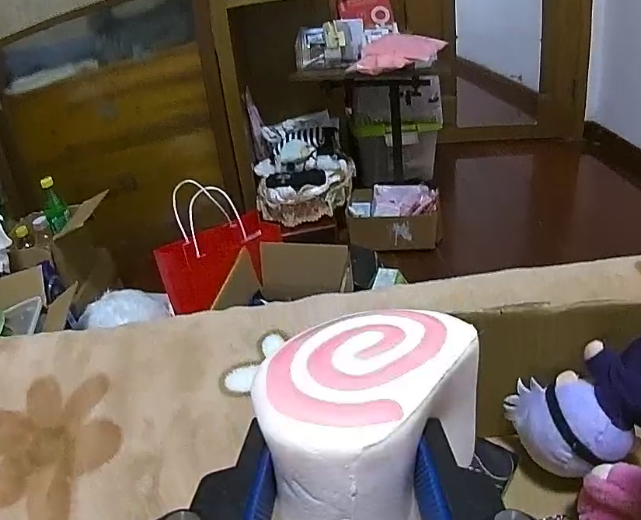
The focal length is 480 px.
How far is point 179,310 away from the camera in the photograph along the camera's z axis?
88.8 centimetres

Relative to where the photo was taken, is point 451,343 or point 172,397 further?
point 172,397

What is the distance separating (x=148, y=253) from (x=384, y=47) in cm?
92.6

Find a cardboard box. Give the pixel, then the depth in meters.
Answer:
[586, 323], 0.229 meters

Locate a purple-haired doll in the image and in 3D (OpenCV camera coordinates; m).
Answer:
(594, 415), at (0.145, 0.080, 0.215)

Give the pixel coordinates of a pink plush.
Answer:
[632, 501]

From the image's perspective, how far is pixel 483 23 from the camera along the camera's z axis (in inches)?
68.12

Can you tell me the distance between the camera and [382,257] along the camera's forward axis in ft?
4.116

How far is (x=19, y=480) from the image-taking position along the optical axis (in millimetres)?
291

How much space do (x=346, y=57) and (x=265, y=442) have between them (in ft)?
3.944

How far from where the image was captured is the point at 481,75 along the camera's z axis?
1.860 meters

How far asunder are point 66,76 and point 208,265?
0.837m

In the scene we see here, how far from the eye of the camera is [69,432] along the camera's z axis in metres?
0.331

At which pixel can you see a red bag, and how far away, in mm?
[205,268], 828 mm

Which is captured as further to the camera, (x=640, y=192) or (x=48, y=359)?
(x=640, y=192)

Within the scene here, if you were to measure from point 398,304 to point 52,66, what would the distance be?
126.9cm

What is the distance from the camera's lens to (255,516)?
7.8 centimetres

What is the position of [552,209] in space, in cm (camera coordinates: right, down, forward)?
(78.9, -19.0, 151.0)

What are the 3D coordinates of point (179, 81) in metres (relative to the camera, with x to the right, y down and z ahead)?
(-0.388, -0.497, 1.223)

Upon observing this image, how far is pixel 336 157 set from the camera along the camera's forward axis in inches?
53.32

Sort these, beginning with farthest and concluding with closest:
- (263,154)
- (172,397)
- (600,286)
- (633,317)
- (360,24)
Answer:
(263,154), (360,24), (600,286), (172,397), (633,317)

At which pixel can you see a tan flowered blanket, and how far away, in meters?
[41,447], 0.319 meters
